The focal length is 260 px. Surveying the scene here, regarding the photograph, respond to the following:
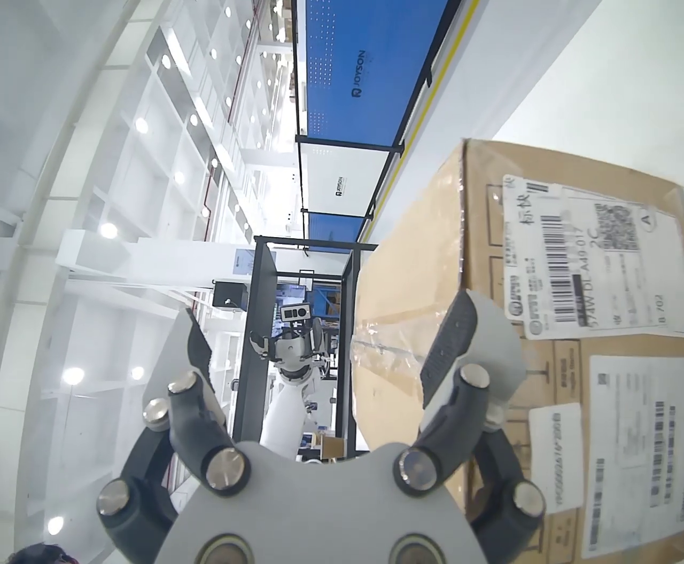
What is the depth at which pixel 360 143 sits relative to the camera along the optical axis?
2585mm

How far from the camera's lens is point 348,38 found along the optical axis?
5.342ft

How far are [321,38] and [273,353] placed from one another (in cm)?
219.1

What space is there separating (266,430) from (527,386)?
1.733ft

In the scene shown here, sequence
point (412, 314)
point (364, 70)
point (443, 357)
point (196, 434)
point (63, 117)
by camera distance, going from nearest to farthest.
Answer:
point (196, 434) → point (443, 357) → point (412, 314) → point (364, 70) → point (63, 117)

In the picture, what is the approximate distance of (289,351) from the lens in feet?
1.568

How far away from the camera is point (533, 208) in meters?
0.123

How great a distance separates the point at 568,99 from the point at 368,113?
247.2 cm

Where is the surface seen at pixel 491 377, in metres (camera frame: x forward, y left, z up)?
(0.076, -0.048, -0.027)

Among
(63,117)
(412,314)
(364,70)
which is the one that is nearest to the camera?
(412,314)

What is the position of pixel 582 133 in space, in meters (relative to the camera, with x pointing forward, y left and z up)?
(0.207, -0.227, 0.142)

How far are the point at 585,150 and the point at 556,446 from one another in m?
0.252

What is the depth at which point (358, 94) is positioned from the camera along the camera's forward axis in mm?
2070

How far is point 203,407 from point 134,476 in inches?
0.88

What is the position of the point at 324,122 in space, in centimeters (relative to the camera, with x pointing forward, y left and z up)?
(233.3, 8.5, 155.9)

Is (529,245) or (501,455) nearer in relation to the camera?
(501,455)

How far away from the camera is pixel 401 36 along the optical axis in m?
1.619

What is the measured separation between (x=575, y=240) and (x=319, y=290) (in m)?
3.542

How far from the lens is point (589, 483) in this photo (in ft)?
0.355

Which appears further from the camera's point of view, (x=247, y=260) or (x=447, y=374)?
(x=247, y=260)

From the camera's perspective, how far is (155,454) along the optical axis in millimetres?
68

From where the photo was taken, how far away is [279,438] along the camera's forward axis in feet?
1.665

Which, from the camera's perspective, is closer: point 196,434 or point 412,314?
point 196,434
